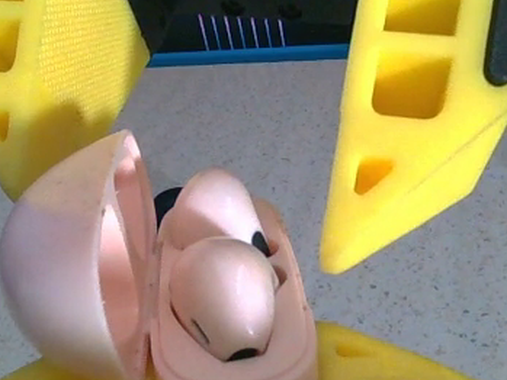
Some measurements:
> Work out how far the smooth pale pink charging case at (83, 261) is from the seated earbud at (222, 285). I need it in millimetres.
Approx. 17 millimetres.
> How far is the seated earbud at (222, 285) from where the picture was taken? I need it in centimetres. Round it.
Approx. 7 centimetres.
